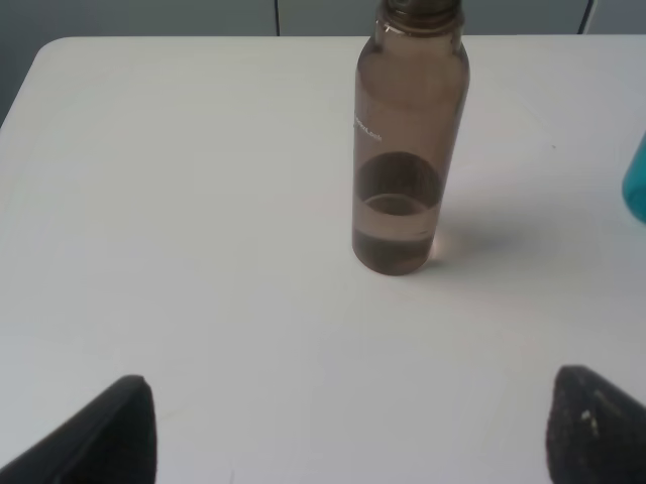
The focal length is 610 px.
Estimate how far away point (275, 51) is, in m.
0.640
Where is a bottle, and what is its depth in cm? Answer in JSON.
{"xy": [414, 63], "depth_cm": 32.7}
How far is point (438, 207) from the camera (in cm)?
42.3
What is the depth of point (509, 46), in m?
0.654
